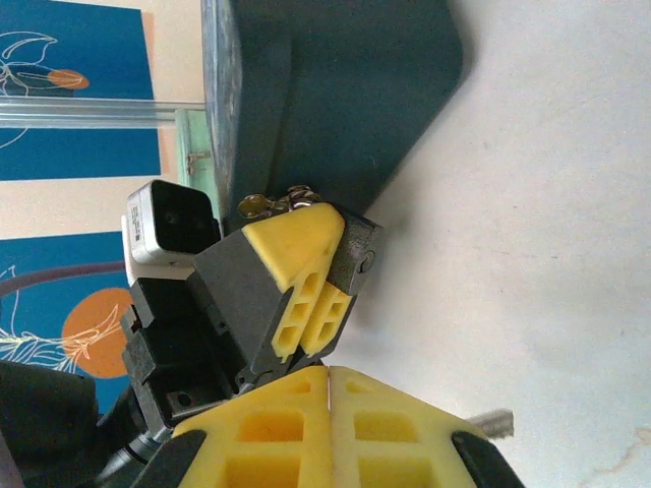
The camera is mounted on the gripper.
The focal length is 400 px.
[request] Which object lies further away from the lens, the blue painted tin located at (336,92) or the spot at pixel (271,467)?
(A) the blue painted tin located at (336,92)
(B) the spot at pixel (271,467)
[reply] (A) the blue painted tin located at (336,92)
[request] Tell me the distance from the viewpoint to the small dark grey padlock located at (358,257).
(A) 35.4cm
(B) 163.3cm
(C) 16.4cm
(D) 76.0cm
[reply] (C) 16.4cm
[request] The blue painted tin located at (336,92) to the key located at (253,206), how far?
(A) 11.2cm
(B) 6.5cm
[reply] (B) 6.5cm
